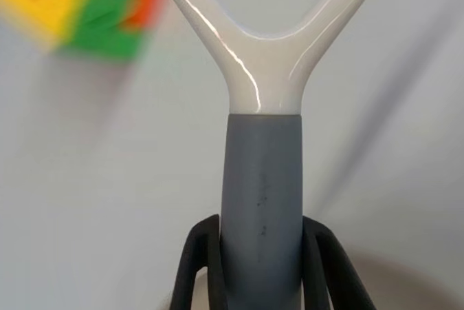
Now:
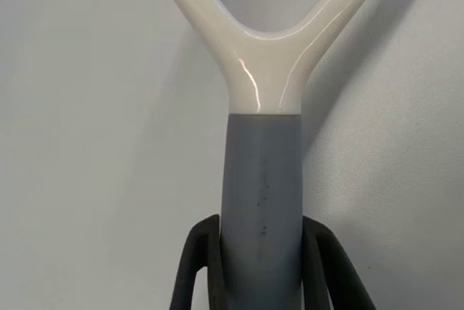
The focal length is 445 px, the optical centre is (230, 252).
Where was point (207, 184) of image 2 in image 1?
[66, 251]
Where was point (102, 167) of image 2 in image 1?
[18, 235]
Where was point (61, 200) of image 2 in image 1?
[0, 248]
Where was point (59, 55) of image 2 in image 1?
out of view
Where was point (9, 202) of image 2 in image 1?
out of view
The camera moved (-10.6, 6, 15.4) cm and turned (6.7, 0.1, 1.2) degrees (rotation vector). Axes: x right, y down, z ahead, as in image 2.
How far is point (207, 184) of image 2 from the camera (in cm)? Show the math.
In image 1: (66, 251)
Lens distortion: small
Without the rotation = (66, 251) rotated by (-6.7, -0.1, -1.2) degrees = (65, 307)
Parallax in x = 65 - 207 = -142 px
Pixels from centre = 65 - 230 = -165 px
Depth = (focal length × move right - pixels from centre × move ahead) / parallax = (445 × (-10.6) - (-165) × 15.4) / (-142) = (-4717 - (-2541)) / (-142) = -2176 / (-142) = 15.3 cm
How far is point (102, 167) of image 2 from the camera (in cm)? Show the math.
In image 1: (18, 235)
Lens distortion: small
Without the rotation = (18, 235) rotated by (-6.7, -0.1, -1.2) degrees = (17, 292)
Parallax in y = 292 - 167 = 125 px
Pixels from centre = 292 - 252 = 40 px
Depth = (focal length × move down - pixels from centre × move ahead) / parallax = (445 × 6 - 40 × 15.4) / 125 = (2670 - 616) / 125 = 2054 / 125 = 16.4 cm
